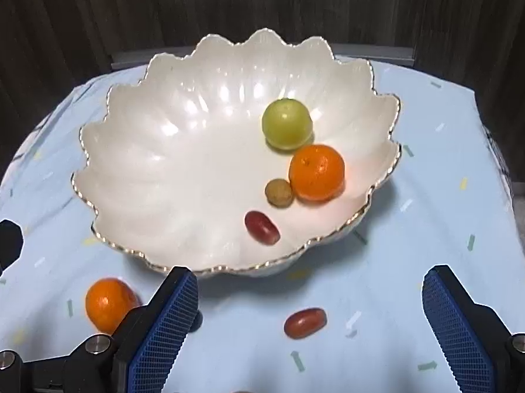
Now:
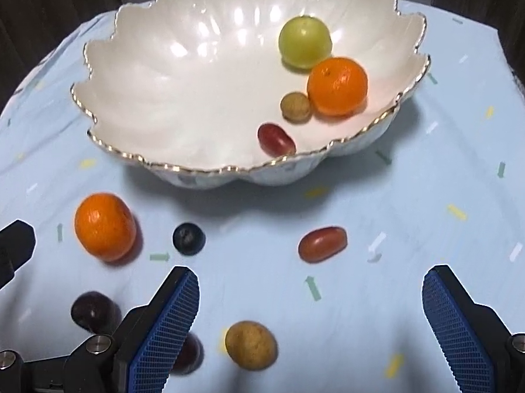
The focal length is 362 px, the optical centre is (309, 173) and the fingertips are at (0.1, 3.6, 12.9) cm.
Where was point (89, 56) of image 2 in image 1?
[85, 142]
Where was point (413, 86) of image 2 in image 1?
[386, 176]
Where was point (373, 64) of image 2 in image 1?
[351, 144]
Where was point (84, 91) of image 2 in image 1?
[83, 181]
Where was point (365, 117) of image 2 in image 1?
[343, 203]
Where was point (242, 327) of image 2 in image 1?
out of view
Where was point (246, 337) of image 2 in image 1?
out of view
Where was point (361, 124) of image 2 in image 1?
[339, 215]
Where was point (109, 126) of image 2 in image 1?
[108, 216]
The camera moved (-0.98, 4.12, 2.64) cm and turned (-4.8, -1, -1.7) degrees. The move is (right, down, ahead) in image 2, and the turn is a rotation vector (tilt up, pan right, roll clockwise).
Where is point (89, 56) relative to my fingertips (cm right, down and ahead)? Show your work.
Same point in image 1: (85, 142)
Lens distortion: too large to triangulate
Estimated depth ≈ 25.4 cm
Right of the camera ≈ -18.7 cm
Down from the camera ≈ -10.0 cm
From the fingertips = (right, down, depth) - fingertips = (-18.7, -10.0, 25.4) - (0.1, 3.6, 12.9) = (-18.8, -13.6, 12.5) cm
Between the fingers? no
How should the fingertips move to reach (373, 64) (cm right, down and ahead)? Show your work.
Same point in image 1: (351, 144)
Lens distortion: too large to triangulate
Estimated depth ≈ 30.4 cm
Right of the camera ≈ 5.6 cm
Down from the camera ≈ -9.6 cm
From the fingertips = (right, down, depth) - fingertips = (5.6, -9.6, 30.4) - (0.1, 3.6, 12.9) = (5.5, -13.2, 17.5) cm
Between the fingers? no
